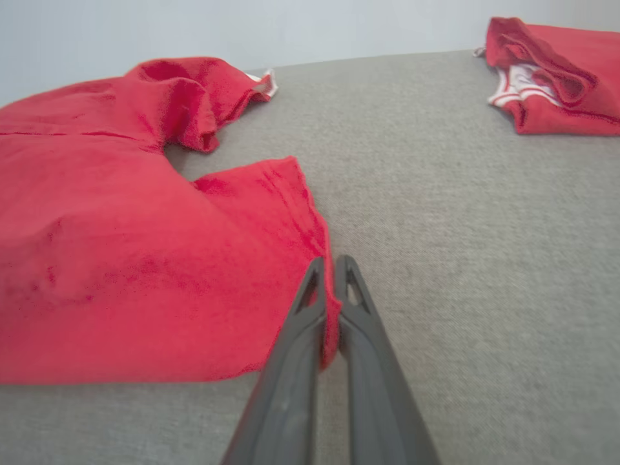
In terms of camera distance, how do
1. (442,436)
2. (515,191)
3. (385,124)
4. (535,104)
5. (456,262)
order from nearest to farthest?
(442,436)
(456,262)
(515,191)
(535,104)
(385,124)

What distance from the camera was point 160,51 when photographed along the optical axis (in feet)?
2.02

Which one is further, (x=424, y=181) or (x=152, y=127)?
(x=152, y=127)

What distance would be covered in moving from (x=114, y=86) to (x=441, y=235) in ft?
0.90

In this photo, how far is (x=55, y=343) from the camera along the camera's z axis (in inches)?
6.04

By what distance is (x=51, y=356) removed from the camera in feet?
0.49

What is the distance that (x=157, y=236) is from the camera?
163mm

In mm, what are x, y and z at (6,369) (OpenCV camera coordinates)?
(-143, 65, 152)

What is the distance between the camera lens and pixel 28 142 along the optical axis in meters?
0.23

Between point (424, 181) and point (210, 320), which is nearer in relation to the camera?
point (210, 320)

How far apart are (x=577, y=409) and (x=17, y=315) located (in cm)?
24.7

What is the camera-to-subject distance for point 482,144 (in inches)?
7.88

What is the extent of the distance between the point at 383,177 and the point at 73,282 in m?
0.17

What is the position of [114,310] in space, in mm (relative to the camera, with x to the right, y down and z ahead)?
(-93, 37, 157)

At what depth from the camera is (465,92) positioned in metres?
0.26

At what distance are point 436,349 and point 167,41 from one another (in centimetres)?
68.9

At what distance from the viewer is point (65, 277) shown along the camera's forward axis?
0.531 ft

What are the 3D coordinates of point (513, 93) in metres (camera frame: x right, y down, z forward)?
(0.150, -0.104, 0.224)

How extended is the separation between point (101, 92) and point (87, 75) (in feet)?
1.71

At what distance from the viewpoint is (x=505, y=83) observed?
0.25 metres

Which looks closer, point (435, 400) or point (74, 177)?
point (435, 400)

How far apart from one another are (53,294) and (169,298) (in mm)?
57

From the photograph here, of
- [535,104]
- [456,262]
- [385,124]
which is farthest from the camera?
[385,124]
